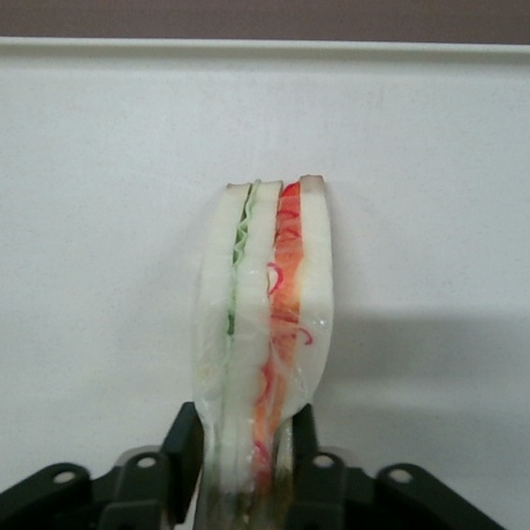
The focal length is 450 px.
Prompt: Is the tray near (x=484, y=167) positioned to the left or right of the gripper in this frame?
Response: right

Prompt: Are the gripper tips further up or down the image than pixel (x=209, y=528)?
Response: up

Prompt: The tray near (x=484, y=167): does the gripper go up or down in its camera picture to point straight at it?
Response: up

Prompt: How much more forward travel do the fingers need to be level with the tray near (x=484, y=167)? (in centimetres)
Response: 6.2

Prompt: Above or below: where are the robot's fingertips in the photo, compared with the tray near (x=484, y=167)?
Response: below

